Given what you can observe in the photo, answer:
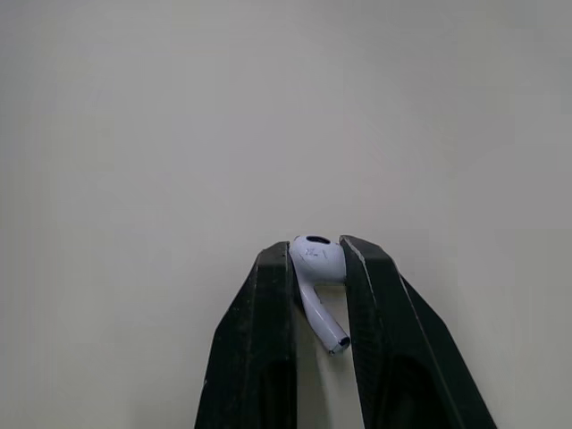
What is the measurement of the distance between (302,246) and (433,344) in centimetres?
3.9

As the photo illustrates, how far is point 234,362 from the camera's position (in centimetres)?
6.1

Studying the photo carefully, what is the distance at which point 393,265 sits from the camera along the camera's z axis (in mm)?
76

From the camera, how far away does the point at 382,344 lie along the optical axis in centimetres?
6.2

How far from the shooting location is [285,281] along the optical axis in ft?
0.238

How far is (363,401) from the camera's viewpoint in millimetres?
71

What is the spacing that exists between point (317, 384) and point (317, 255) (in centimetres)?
3.7

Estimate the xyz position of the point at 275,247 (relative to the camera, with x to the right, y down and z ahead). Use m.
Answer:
(-0.003, 0.008, 0.085)

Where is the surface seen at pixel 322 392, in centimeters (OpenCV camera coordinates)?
(0.9, 4.9, 9.4)

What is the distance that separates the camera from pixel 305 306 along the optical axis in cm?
9.0

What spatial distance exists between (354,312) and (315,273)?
0.049ft

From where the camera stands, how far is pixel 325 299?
3.91 inches

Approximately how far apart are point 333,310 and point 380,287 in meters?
0.031

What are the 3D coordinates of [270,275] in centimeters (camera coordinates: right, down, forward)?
(-0.4, 1.3, 7.4)

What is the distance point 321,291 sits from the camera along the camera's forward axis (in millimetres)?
100

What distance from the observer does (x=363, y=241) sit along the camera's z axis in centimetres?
9.1
